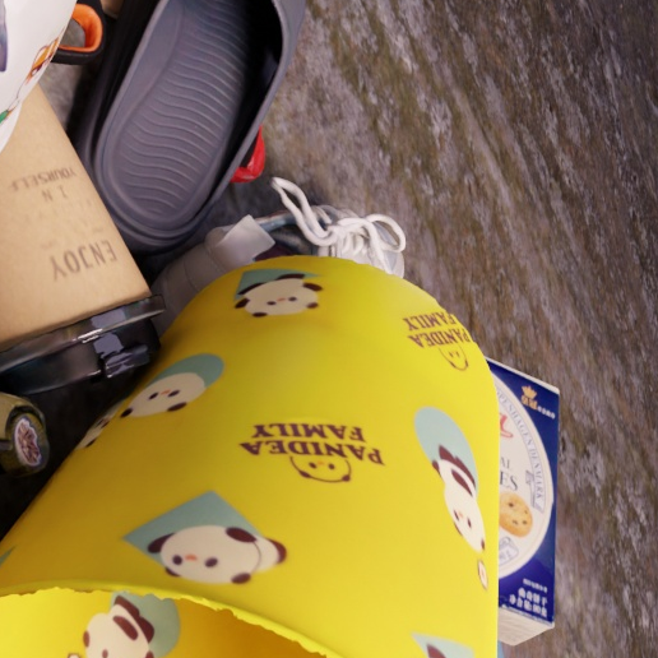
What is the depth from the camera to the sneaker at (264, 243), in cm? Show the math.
Edges: (153, 289), (403, 230)
True size across the view ≈ 15.7 cm
Size in pixels = √((403 − 153)² + (289 − 230)²) = 257 px
Focal length ≈ 1170 px
Depth = focal length × true size ÷ size in pixels = 1170 × 15.7 ÷ 257 = 71.5 cm
